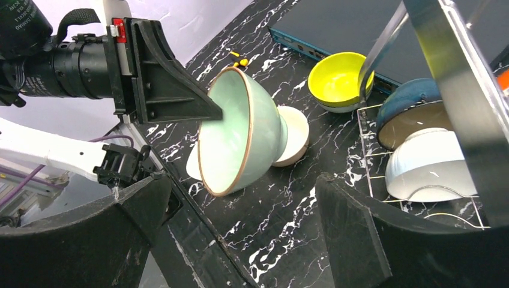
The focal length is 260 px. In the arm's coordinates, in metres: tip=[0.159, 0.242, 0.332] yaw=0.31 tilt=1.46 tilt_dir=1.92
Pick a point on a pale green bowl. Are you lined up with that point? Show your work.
Pale green bowl: pixel (227, 169)
Where the gripper would land if lowered vertically: (329, 262)
Gap right in the image ≈ -0.056 m
Gap up in the image ≈ 0.060 m
Image right, in the arm's axes = (cos(yaw), sin(yaw)) = (cos(0.31), sin(0.31)) = (0.952, 0.305)
Image up, in the arm's axes = (-sin(yaw), cos(yaw)) = (-0.305, 0.952)
Move = gap right × image right + gap up × image up = -0.056 × (0.952, 0.305) + 0.060 × (-0.305, 0.952) = (-0.072, 0.040) m
Goal = tip + move = (0.159, 0.242) + (-0.072, 0.040) = (0.087, 0.282) m
Length of the move = √((-0.072)² + 0.040²) = 0.082 m
Lined up (within 0.02 m)? 0.082 ≥ 0.02, so no
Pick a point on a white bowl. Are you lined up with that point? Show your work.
White bowl: pixel (298, 142)
Where the gripper would land if lowered vertically: (329, 262)
Gap right in the image ≈ -0.015 m
Gap up in the image ≈ 0.191 m
Image right, in the arm's axes = (cos(yaw), sin(yaw)) = (cos(0.31), sin(0.31)) = (0.952, 0.305)
Image up, in the arm's axes = (-sin(yaw), cos(yaw)) = (-0.305, 0.952)
Move = gap right × image right + gap up × image up = -0.015 × (0.952, 0.305) + 0.191 × (-0.305, 0.952) = (-0.073, 0.177) m
Goal = tip + move = (0.159, 0.242) + (-0.073, 0.177) = (0.086, 0.419) m
Length of the move = √((-0.073)² + 0.177²) = 0.191 m
Lined up (within 0.02 m)? 0.191 ≥ 0.02, so no
